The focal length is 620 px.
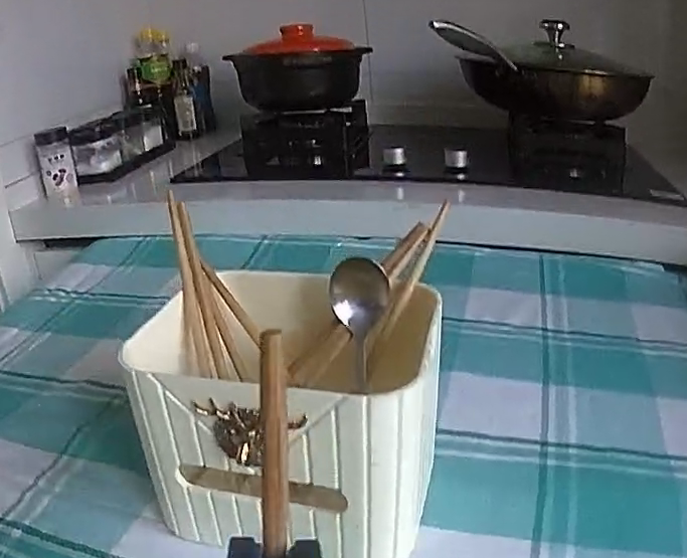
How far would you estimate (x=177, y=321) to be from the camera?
1.194ft

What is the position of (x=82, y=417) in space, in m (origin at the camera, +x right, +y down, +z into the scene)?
(-0.212, 0.109, 0.464)

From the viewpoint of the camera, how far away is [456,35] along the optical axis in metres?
0.693

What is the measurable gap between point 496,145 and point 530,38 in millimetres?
300

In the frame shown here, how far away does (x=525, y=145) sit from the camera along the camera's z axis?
90.1 cm

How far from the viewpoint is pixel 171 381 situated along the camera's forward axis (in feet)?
0.955

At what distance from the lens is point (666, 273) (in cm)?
68.1

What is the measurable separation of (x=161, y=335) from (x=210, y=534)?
12.2 centimetres

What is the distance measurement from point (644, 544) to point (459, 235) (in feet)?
1.566

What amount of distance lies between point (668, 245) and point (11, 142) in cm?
94.6

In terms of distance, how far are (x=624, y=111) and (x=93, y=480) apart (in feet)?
2.851

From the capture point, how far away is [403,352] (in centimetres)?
34.7

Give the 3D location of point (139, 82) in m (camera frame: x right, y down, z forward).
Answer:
(-0.399, -0.412, 1.173)

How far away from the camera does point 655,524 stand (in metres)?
0.337

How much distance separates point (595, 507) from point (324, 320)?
0.213m

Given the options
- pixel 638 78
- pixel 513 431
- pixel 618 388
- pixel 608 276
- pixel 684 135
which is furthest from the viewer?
pixel 684 135

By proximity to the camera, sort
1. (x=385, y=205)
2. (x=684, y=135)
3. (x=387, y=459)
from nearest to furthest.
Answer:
(x=387, y=459) → (x=385, y=205) → (x=684, y=135)

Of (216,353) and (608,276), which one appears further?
(608,276)

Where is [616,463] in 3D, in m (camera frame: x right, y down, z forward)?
(0.195, 0.121, 0.392)

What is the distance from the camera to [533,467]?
0.396 m

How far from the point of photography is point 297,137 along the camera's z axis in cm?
100.2

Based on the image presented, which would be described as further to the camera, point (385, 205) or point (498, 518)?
point (385, 205)

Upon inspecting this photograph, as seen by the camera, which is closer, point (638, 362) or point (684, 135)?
point (638, 362)
